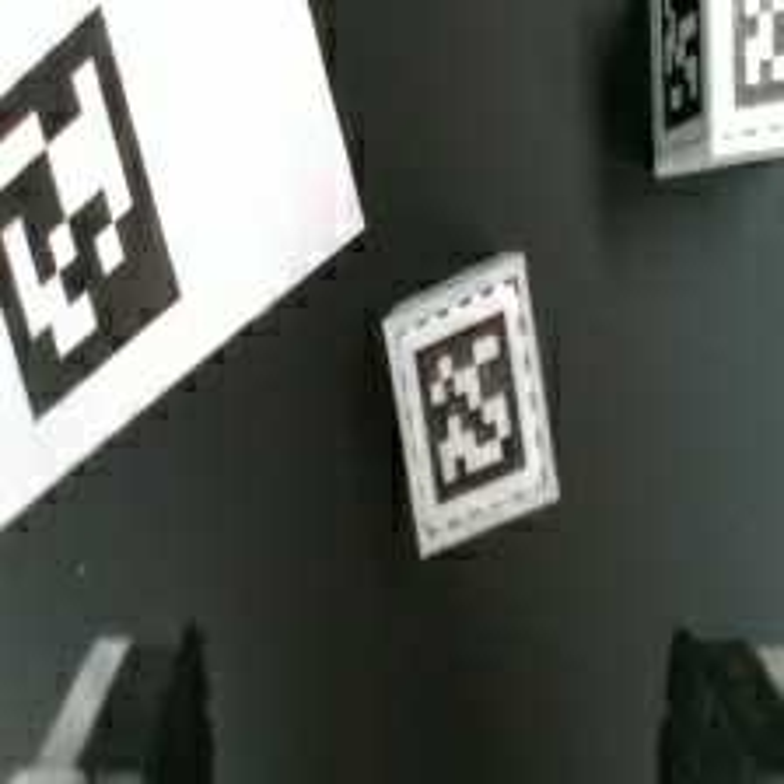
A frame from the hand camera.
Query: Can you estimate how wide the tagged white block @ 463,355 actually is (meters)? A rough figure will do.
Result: About 0.03 m
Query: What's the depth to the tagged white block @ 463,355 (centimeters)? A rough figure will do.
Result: About 12 cm
